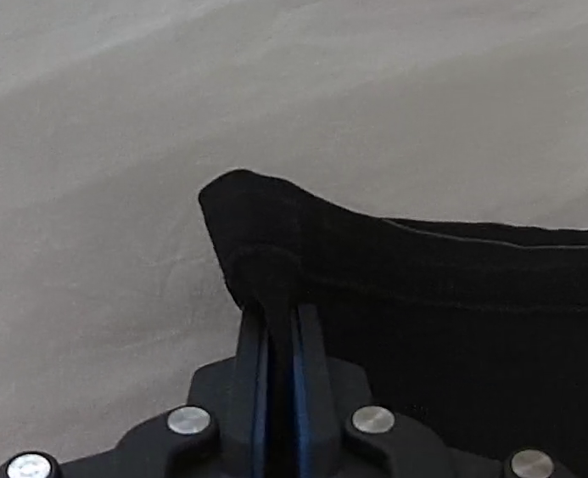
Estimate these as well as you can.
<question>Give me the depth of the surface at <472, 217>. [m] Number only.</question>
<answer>0.158</answer>
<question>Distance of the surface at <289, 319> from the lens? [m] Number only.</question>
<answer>0.111</answer>
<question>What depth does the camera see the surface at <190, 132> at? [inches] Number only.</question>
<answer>6.7</answer>
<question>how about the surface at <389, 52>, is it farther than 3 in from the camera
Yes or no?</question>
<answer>Yes</answer>
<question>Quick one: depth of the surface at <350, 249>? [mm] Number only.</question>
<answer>131</answer>
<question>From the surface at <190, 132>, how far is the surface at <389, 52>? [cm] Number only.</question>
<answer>7.7</answer>
